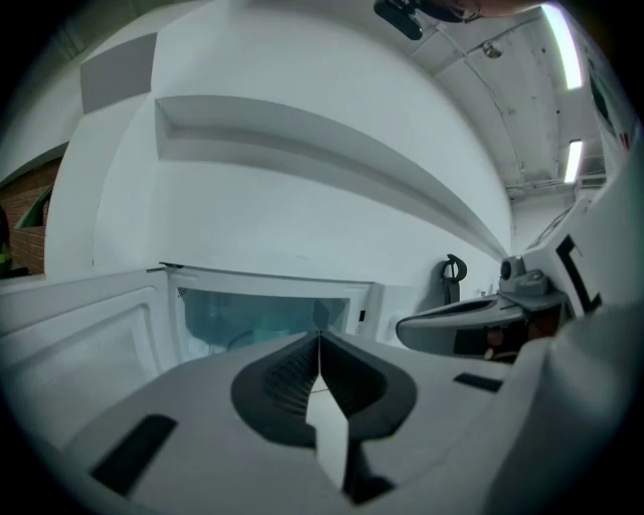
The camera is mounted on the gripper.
Question: The point at (211, 133) — depth?
Answer: 37.5 cm.

Question: Give me the depth of the point at (391, 336).
Answer: 25.9 cm.

Question: For this image, is the camera closer to the point at (401, 164) or not, when compared with the point at (194, 274)?
Answer: No.

Question: How far from the camera would you say the point at (213, 233) is?
Answer: 40.7 cm.

